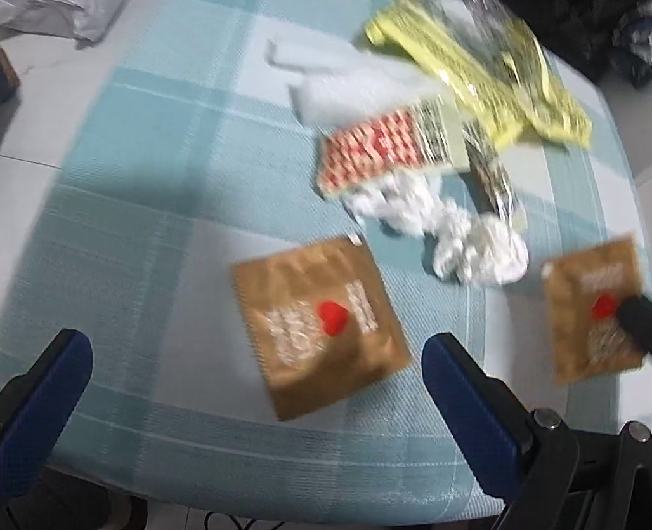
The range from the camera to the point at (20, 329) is 0.107 metres.
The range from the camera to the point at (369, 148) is 0.162 metres.
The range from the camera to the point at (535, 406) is 0.178 metres.
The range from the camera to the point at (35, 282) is 0.114 metres.
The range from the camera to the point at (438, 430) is 0.156 metres.
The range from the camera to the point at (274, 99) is 0.175 metres.
